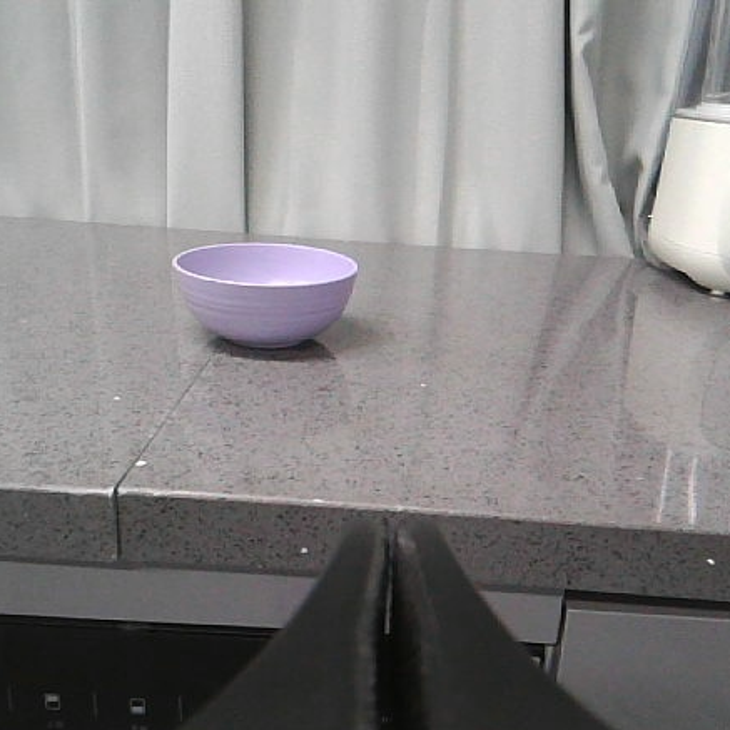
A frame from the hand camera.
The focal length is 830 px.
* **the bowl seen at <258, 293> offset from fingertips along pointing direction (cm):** 43.2
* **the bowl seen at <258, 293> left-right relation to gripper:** left
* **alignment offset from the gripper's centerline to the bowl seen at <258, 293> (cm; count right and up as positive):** -8.5, -7.6
